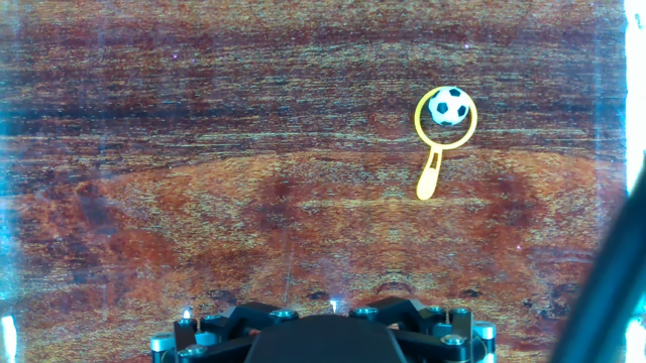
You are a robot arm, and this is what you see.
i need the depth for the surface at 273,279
0.437m
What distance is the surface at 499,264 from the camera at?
0.439m
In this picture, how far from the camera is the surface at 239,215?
0.435m
